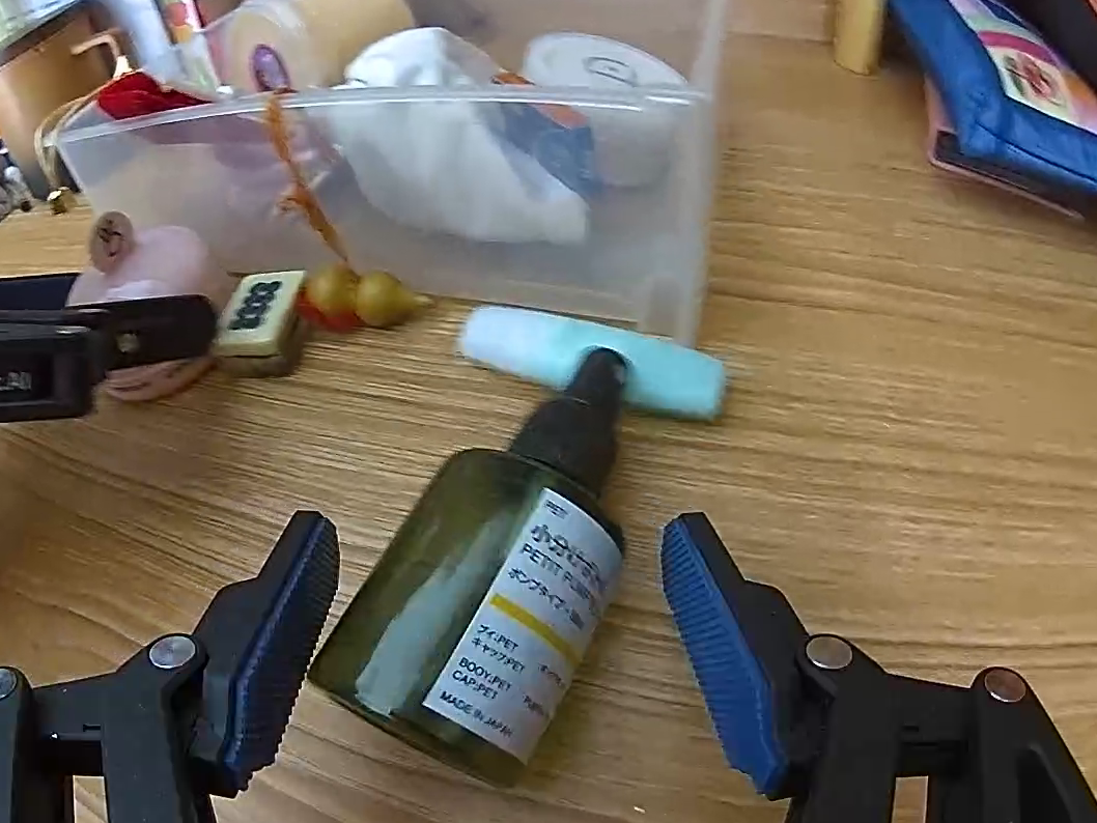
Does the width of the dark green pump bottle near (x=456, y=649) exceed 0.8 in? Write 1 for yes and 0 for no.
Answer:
1
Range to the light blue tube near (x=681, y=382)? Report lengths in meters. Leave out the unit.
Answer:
0.154
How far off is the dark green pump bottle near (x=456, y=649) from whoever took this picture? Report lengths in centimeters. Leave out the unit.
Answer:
8.9
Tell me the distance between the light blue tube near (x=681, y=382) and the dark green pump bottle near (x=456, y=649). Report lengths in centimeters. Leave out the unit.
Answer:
9.1
